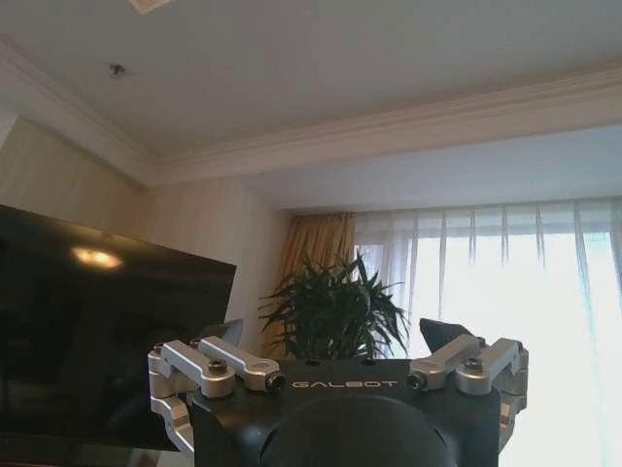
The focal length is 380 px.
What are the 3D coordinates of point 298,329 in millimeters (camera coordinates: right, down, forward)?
(-65, 436, 1806)

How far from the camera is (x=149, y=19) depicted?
1.654m

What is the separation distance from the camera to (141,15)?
1642 millimetres

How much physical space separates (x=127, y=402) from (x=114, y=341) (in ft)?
0.905

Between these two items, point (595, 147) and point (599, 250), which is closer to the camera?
point (595, 147)

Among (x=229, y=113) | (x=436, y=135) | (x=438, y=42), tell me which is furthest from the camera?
(x=229, y=113)

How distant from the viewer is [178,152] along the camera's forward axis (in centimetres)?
268.0

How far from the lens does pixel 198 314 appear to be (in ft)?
6.308

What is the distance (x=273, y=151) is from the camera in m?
2.294

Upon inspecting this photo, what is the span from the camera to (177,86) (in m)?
2.030

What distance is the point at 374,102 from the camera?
1936mm

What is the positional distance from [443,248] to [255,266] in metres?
1.260

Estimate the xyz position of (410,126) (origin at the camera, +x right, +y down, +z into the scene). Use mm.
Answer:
(491, -551, 1912)

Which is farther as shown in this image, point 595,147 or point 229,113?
point 229,113

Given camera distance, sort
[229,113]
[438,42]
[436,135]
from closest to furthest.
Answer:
[438,42], [436,135], [229,113]

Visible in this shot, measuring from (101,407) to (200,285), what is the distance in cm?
68.0

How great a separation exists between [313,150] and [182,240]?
100.3cm

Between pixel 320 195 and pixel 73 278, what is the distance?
146.1cm

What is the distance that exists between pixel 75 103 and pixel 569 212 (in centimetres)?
300.9

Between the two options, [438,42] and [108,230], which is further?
[108,230]

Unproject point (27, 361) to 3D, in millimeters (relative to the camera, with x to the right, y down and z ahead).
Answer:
(-1206, 527, 1603)

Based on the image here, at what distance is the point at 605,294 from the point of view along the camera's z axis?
2035mm

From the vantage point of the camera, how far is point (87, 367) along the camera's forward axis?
5.510 ft
